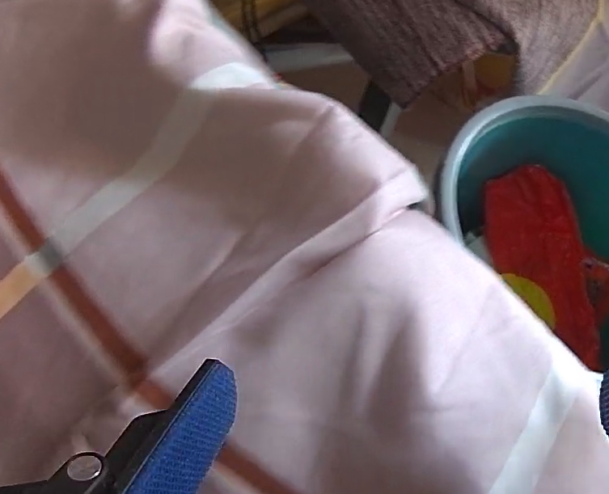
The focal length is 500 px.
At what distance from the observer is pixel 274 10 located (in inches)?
29.23

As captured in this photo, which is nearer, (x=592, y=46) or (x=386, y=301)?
(x=386, y=301)

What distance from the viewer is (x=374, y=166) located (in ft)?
0.636

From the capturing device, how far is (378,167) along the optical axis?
0.635ft

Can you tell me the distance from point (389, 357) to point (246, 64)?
14.6 centimetres

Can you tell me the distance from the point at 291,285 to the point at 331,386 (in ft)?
0.122

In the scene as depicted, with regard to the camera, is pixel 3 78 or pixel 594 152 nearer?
pixel 3 78

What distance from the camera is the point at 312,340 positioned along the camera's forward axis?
165mm

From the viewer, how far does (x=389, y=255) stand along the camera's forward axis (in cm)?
17.6

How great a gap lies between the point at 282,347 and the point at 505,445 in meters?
0.086

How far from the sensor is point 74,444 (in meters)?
0.152

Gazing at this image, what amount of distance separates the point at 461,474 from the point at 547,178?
1.023ft

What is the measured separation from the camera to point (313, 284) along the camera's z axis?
170 millimetres

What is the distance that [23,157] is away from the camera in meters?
0.215

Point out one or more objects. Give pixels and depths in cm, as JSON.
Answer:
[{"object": "pink cloth", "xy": [145, 195], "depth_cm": 20.6}]

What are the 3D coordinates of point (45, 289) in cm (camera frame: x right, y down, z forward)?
(-10.9, 1.7, 18.7)

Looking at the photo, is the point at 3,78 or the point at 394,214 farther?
the point at 3,78

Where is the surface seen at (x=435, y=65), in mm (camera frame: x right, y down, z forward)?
(99, -145, 365)
